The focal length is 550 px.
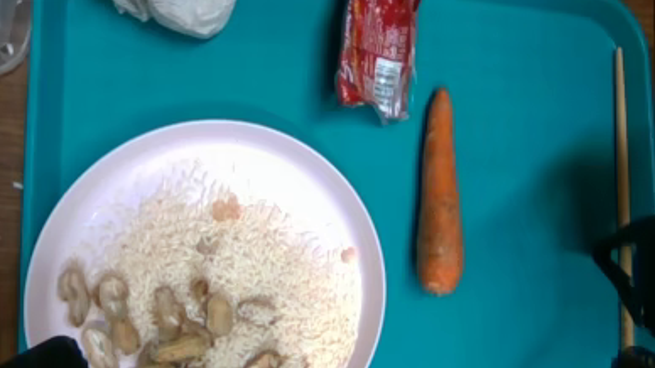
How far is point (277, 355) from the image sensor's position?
0.310 meters

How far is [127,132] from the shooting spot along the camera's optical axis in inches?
12.04

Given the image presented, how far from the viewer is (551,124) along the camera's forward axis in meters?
0.389

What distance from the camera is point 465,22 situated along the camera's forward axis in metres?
0.374

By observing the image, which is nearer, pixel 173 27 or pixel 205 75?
pixel 173 27

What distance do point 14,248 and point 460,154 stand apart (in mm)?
267

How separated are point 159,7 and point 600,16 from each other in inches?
12.53

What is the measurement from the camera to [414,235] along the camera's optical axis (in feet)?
1.149

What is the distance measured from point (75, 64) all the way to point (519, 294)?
31.0cm

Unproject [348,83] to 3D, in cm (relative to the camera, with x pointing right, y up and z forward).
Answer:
(1.2, 5.7, 30.9)

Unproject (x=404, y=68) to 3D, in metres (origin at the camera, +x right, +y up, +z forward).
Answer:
(0.049, 0.074, 0.349)

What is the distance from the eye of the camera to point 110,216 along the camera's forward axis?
0.294 meters

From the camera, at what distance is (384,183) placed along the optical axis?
347mm

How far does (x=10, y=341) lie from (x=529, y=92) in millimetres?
352

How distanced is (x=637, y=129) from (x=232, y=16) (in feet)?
1.005

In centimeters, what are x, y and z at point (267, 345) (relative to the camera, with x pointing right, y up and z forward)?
(-3.3, -9.0, 30.9)

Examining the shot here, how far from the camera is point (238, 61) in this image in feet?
1.070

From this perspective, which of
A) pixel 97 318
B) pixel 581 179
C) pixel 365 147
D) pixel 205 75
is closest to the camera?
pixel 97 318

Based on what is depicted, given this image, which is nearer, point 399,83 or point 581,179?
point 399,83

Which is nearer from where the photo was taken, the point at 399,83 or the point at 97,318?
the point at 97,318

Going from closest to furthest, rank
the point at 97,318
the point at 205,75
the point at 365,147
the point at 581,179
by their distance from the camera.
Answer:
the point at 97,318 → the point at 205,75 → the point at 365,147 → the point at 581,179

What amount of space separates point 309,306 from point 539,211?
178 mm

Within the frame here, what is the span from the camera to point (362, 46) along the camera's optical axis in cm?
33.7
